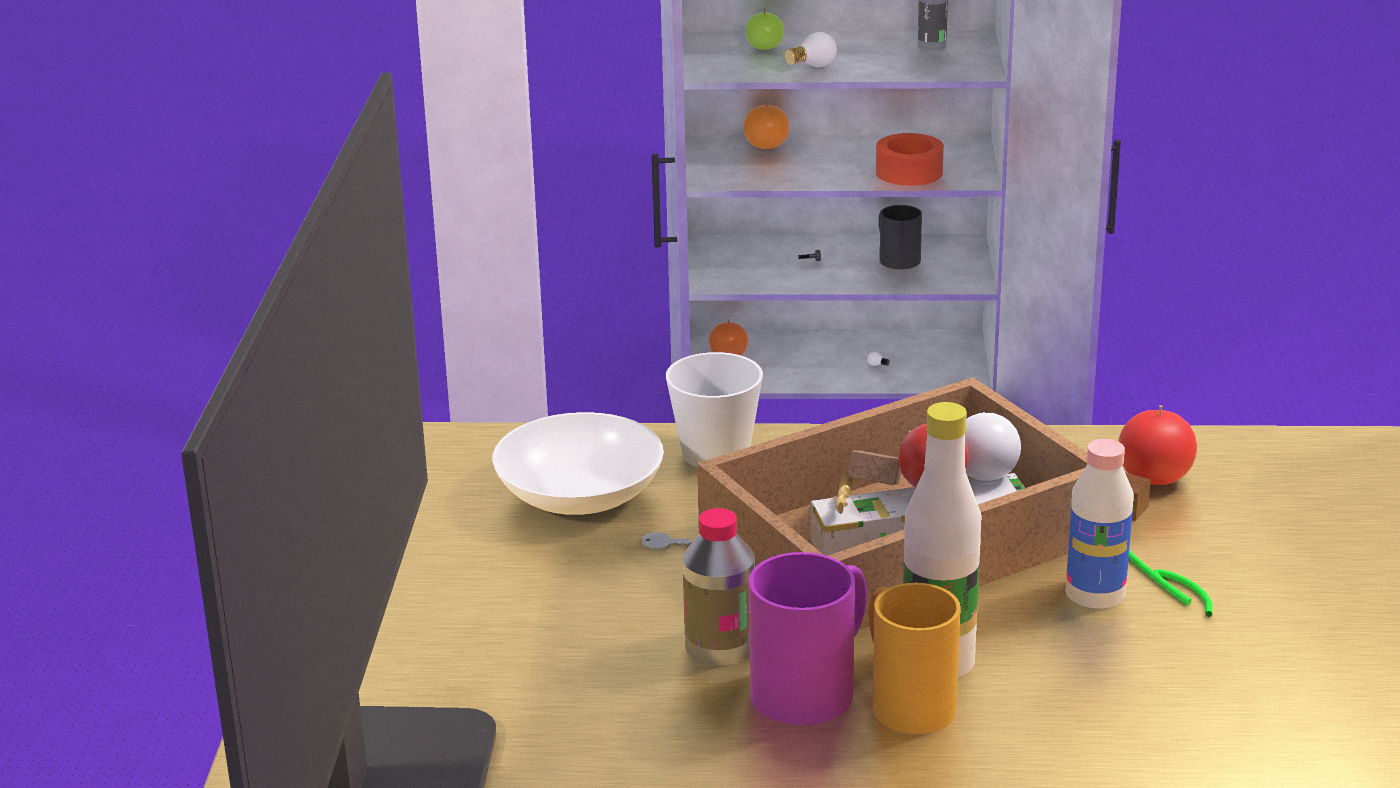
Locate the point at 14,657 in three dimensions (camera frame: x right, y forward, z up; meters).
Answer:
(-0.976, 3.237, -0.375)

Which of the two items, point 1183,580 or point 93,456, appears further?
point 93,456

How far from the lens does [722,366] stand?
7.109 feet

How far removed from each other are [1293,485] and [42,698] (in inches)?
72.08

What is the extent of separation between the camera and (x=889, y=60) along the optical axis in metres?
3.682

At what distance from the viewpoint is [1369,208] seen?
4.526 metres

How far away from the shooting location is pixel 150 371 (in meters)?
4.010

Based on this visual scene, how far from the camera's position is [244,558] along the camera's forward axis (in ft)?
4.362

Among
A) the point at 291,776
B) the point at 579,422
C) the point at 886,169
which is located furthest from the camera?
the point at 886,169

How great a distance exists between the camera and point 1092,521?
1.883 meters

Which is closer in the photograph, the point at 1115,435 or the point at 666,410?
the point at 1115,435

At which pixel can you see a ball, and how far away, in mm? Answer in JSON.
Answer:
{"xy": [991, 446], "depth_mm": 1988}

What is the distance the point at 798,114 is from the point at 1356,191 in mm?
1365

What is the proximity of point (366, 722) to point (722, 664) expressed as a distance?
29.2 centimetres

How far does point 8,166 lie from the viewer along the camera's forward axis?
4864 millimetres

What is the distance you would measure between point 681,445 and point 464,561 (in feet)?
0.847

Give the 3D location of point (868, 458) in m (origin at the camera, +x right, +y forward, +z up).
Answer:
(0.148, 1.999, -0.057)

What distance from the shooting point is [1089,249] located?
3.476 meters
